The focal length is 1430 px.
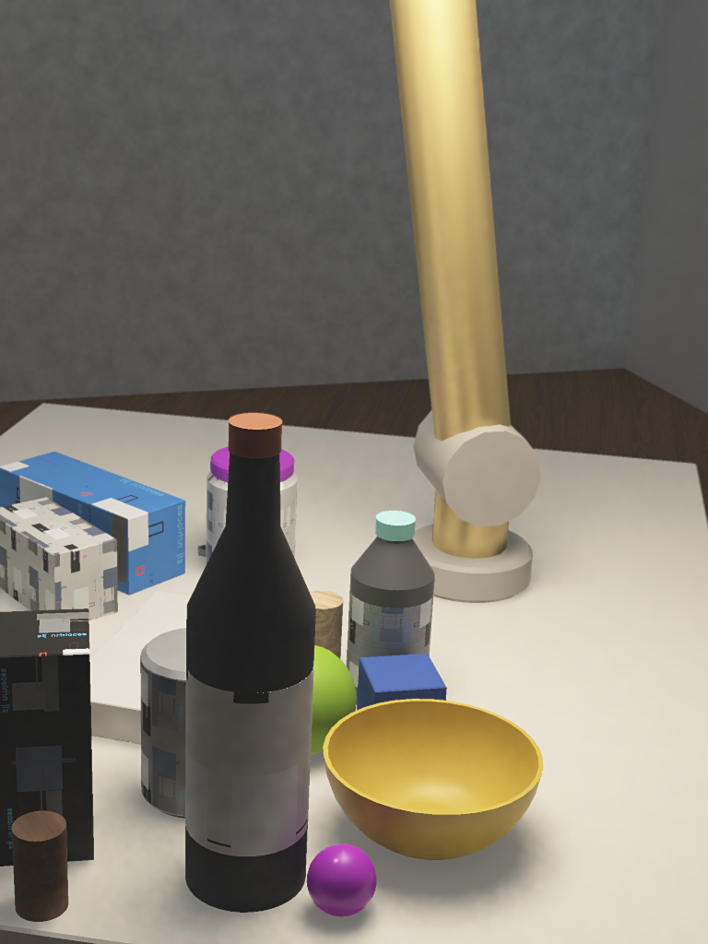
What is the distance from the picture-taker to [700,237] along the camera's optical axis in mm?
4664

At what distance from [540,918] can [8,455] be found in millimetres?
948

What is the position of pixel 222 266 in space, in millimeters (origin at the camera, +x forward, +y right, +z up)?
(4569, -421, 657)

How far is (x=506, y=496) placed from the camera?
4.191 ft

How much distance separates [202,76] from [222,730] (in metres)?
3.79

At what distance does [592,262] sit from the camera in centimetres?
500.1

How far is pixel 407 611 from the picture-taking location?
3.537ft

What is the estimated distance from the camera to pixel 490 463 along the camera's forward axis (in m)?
1.26

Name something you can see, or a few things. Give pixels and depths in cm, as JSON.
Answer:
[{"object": "bottle", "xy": [390, 595], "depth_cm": 107.1}, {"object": "cylinder", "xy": [40, 866], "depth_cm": 83.6}]

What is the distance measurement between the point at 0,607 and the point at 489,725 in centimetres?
48.2

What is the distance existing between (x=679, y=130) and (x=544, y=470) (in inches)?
133.55

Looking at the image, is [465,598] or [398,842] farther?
[465,598]

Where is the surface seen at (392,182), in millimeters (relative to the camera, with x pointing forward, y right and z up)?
(4662, 125, 944)

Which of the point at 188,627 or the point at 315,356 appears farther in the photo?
the point at 315,356

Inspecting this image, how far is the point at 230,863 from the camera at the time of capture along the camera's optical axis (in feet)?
2.80

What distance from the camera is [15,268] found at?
435.7 cm

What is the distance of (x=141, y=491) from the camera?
52.06 inches

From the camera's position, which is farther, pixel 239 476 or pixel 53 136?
pixel 53 136
